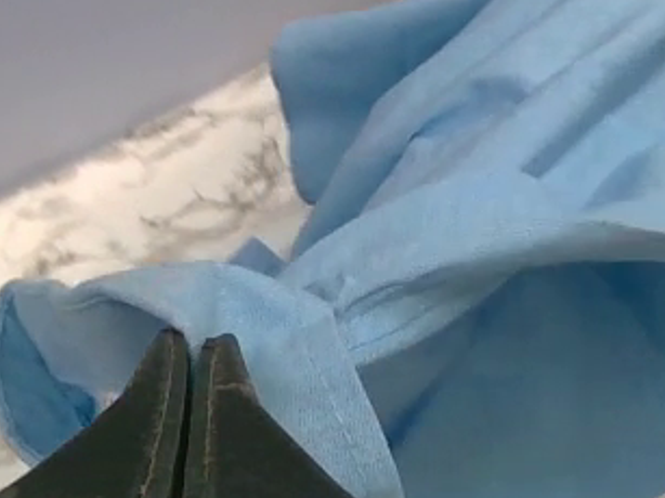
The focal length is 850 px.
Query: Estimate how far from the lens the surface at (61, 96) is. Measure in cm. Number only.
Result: 63.8
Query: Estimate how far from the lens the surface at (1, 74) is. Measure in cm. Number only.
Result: 57.4
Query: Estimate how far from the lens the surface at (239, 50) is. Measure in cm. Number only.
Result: 77.4
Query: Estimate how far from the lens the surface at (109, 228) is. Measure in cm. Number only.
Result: 65.9
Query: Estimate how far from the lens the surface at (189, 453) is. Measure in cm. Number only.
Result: 9.2
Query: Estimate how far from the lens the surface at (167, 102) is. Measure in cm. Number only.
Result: 74.5
